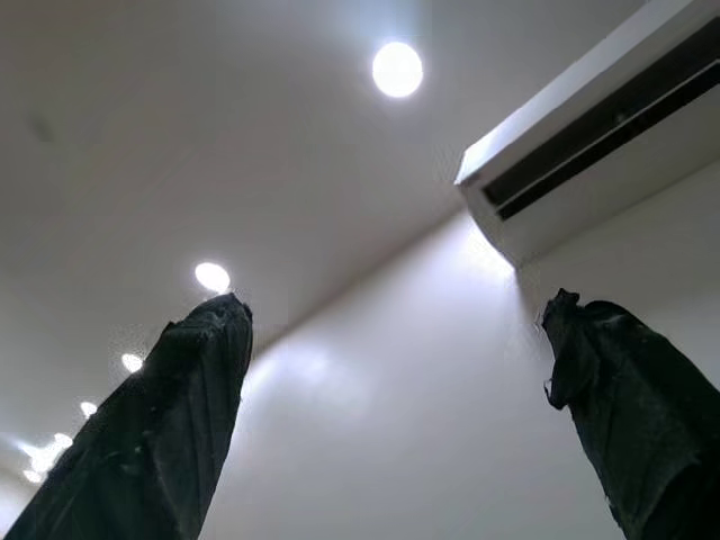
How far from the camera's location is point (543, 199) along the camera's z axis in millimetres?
561

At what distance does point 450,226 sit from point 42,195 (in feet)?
2.480

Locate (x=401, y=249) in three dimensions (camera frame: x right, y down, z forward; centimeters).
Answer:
(8.5, -3.3, 95.2)

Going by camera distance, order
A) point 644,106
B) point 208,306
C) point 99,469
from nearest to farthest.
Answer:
point 99,469, point 208,306, point 644,106

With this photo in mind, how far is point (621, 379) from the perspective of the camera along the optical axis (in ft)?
0.250

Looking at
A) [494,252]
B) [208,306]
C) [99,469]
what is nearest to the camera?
[99,469]

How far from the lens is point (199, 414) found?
0.074 metres

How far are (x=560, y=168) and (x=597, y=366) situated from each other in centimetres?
50.8

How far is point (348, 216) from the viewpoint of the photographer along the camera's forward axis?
89.1 cm

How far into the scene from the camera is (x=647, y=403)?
0.231 ft

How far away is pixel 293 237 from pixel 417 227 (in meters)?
0.252

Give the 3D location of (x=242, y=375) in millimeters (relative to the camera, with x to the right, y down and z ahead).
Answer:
(-26, 24, 99)

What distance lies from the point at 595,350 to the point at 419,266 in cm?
74.9

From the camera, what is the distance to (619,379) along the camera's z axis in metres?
0.077

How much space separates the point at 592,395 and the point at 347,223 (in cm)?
82.6

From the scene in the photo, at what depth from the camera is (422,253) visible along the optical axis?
0.860 m

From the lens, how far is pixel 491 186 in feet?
1.821

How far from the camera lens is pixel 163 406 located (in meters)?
0.065

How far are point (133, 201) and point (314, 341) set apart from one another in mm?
426

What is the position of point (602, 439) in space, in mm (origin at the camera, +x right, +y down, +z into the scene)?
(43, 31, 81)

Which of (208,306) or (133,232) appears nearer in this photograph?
(208,306)

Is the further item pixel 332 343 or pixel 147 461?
pixel 332 343

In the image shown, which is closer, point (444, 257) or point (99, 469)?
point (99, 469)
